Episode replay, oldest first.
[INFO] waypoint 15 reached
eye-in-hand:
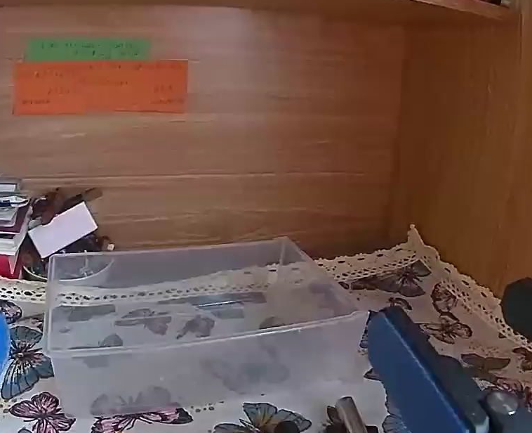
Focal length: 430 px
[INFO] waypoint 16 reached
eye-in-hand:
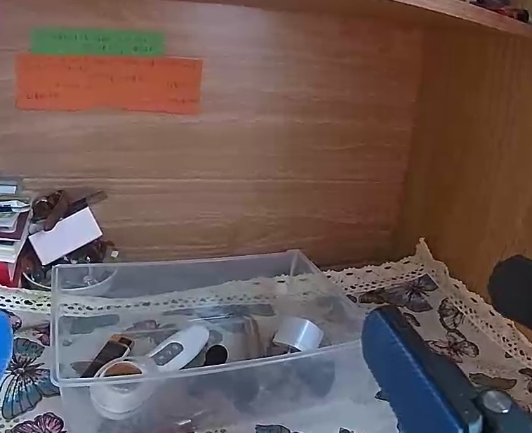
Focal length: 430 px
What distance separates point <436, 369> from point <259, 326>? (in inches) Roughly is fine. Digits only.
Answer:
15
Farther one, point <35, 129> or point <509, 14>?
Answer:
point <35, 129>
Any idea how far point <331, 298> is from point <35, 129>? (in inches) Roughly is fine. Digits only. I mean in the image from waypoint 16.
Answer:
14
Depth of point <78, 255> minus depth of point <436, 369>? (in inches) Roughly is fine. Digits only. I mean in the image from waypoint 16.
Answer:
13
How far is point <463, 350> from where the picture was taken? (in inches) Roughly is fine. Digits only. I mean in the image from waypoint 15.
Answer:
17
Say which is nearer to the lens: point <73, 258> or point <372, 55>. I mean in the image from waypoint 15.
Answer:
point <73, 258>
